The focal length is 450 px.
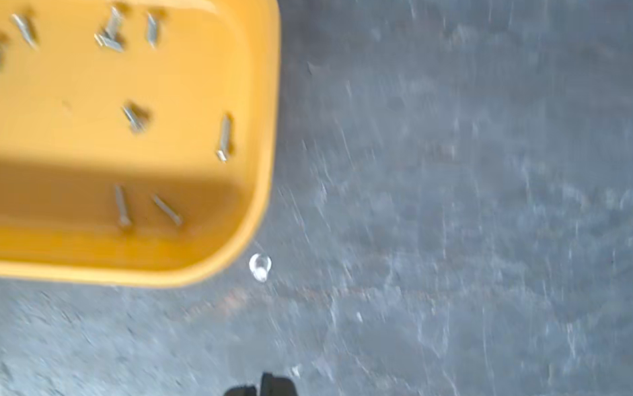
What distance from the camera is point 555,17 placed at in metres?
0.303

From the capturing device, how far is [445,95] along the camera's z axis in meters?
0.293

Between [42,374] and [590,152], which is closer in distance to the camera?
[42,374]

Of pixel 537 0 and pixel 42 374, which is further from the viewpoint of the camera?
pixel 537 0

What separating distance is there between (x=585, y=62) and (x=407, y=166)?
0.130m

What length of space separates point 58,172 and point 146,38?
9.2cm

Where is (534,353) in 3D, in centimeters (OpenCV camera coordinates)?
(13.0, 8.7, 30.5)

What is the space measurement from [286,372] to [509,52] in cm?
23.1

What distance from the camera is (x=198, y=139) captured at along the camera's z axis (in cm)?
26.5

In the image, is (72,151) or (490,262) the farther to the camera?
(490,262)

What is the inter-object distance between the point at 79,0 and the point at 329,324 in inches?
9.40

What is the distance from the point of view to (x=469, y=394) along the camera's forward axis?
0.981 ft

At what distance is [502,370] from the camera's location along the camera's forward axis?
0.991ft

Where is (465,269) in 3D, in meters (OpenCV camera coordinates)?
(0.089, 0.040, 0.297)

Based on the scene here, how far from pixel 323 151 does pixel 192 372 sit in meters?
0.148

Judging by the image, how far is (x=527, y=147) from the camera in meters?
0.302

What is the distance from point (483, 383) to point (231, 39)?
249 millimetres

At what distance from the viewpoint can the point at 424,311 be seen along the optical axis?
29.3 centimetres

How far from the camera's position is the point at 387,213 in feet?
0.946

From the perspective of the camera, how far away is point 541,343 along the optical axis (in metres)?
0.305

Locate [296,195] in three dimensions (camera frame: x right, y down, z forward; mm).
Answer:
(-14, -2, 279)
